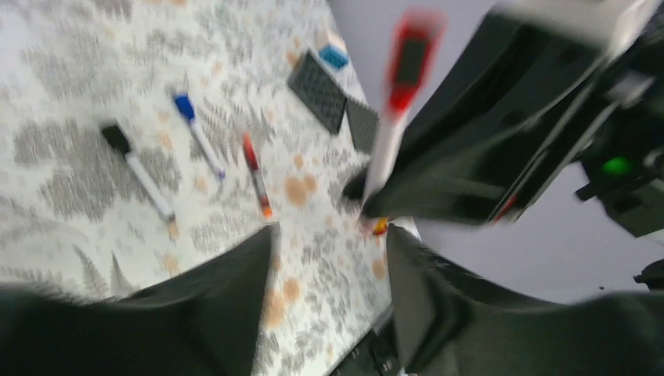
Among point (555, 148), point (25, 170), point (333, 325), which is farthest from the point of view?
point (333, 325)

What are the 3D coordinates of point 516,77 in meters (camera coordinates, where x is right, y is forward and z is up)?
(0.090, 0.165, 0.056)

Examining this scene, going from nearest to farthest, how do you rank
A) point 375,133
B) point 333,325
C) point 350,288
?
point 333,325
point 350,288
point 375,133

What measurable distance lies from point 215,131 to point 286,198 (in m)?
0.13

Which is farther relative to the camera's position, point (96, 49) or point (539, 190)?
point (96, 49)

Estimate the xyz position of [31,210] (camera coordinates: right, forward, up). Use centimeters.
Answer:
(-22.3, 24.6, -1.4)

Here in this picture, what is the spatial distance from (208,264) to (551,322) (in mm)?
84

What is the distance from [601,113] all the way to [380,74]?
0.73 meters

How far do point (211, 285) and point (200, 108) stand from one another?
0.37 m

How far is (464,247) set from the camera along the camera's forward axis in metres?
0.80

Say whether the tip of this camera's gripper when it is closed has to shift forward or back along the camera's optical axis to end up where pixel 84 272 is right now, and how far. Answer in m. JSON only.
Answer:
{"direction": "forward", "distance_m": 0.109}

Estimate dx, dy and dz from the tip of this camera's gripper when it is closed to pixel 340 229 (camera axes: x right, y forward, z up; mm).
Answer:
(13, 395, -43)

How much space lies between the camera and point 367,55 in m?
0.84

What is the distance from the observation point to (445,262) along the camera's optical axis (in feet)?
0.32

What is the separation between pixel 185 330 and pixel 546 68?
16.8 cm

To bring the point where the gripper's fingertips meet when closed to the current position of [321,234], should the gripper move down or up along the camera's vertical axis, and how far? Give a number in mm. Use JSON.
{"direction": "down", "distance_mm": 45}

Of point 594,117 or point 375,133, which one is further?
point 375,133

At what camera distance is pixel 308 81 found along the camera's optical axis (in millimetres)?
599

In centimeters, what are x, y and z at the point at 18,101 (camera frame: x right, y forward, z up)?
(-24.7, 26.1, 7.1)

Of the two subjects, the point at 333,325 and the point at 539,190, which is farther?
the point at 333,325

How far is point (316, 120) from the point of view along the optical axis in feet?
1.96

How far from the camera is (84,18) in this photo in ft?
1.06

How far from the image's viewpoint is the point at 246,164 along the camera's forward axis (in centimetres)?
42.9

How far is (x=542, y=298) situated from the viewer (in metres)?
0.73

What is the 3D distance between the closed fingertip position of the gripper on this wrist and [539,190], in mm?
118

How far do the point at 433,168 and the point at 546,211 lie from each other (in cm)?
67.9

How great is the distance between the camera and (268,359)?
361 millimetres
